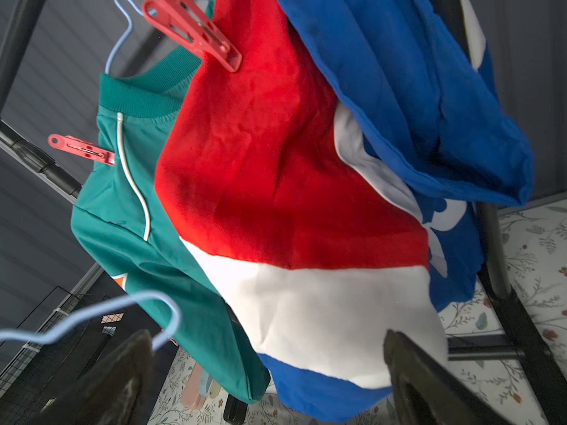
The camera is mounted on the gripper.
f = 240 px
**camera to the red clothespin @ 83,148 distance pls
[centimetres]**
22.4 centimetres

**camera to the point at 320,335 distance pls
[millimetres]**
141 millimetres

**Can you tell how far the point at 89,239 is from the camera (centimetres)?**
24.6 centimetres

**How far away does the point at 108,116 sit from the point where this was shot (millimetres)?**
220 millimetres

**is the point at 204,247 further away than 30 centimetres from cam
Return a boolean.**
false

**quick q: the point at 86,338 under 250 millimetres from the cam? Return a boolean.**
false

